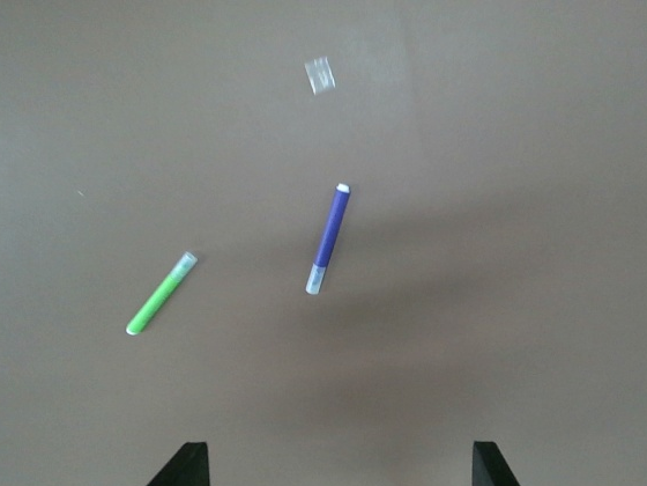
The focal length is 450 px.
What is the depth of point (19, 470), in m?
0.629
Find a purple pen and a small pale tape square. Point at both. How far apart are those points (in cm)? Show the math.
Purple pen: pixel (341, 196), depth ≈ 50.2 cm
Small pale tape square: pixel (318, 68), depth ≈ 46.6 cm
Offset across the image ≈ 12.8 cm
Depth offset = 50.2 - 46.6 = 3.6 cm
Distance = sqrt(offset across the image^2 + depth offset^2) = sqrt(12.8^2 + 3.6^2) = 13.3 cm
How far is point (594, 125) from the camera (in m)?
0.478
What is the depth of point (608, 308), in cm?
54.1
